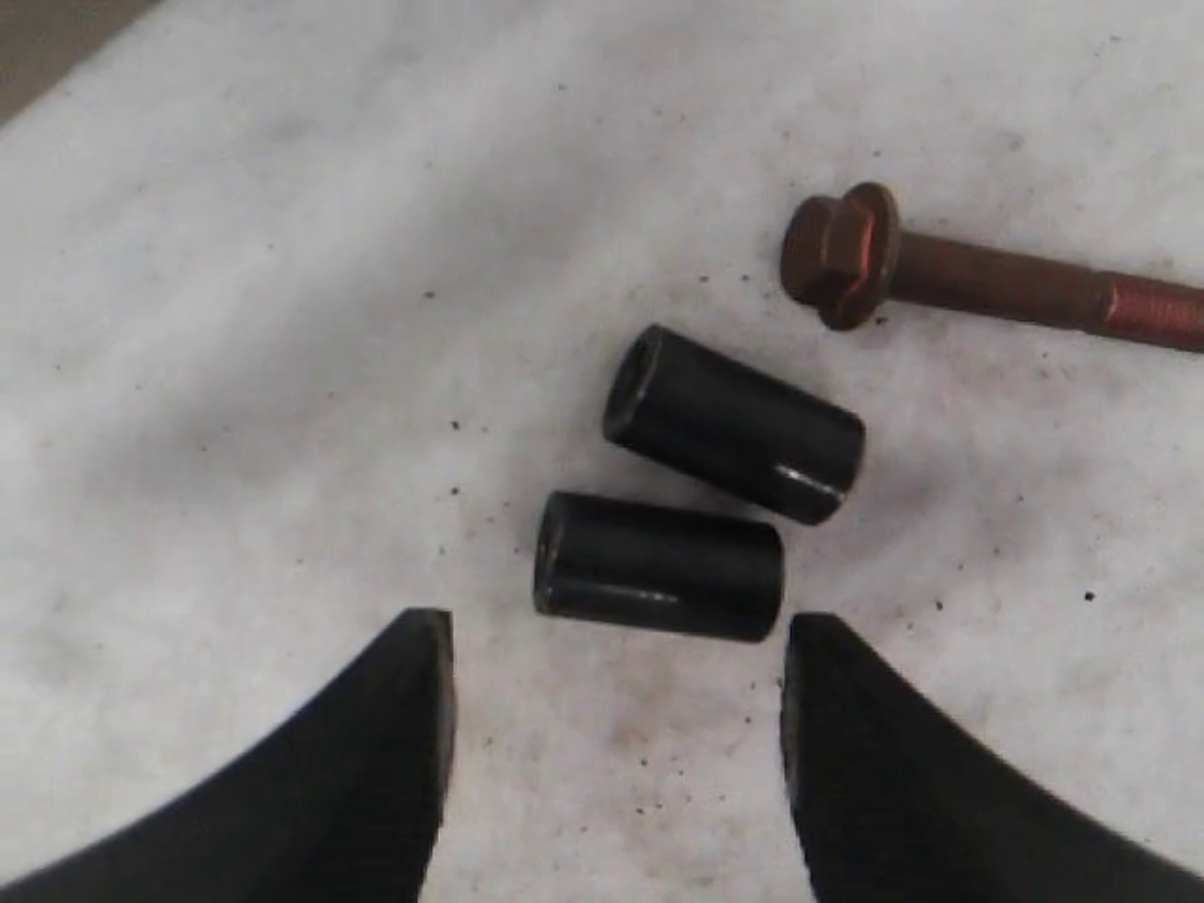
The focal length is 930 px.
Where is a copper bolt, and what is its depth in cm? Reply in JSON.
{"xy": [979, 279], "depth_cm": 13.0}
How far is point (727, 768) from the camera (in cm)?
15.3
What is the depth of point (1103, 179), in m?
0.140
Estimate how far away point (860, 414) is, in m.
0.143
